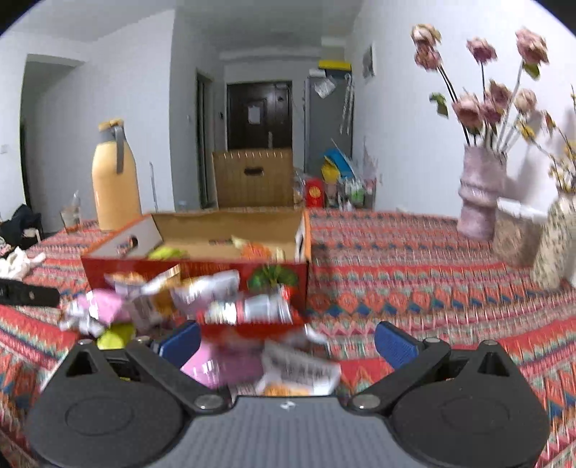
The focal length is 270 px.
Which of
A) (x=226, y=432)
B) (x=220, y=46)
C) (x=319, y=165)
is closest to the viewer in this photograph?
(x=226, y=432)

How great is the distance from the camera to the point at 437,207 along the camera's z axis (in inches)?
41.00

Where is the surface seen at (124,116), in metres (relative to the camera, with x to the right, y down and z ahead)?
(-1.867, -1.630, 2.290)

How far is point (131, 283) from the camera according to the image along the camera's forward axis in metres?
0.259

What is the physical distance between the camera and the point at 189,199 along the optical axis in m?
3.198

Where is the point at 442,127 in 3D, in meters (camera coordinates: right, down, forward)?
(0.663, -0.574, 0.917)

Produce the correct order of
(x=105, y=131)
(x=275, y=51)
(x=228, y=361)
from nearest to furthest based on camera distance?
(x=228, y=361)
(x=105, y=131)
(x=275, y=51)

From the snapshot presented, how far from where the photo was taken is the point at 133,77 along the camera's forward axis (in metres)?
2.092

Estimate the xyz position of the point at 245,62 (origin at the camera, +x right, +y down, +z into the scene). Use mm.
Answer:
(-779, -3558, 3804)

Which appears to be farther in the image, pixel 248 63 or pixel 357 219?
pixel 248 63

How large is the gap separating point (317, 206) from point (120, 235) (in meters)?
1.705

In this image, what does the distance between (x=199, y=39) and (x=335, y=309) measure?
4.079 metres

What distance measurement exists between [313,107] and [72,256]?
294.1 cm

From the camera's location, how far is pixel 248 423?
4.8cm

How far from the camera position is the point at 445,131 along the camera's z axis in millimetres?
894

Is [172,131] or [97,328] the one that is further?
[172,131]

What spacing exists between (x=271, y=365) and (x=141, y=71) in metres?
3.298

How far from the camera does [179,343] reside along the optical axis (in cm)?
10.4

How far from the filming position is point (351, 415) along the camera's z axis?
51mm

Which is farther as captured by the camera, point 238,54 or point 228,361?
point 238,54

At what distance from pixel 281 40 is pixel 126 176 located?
4.173 meters

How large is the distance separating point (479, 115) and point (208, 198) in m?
4.005

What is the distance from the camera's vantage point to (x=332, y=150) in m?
2.884
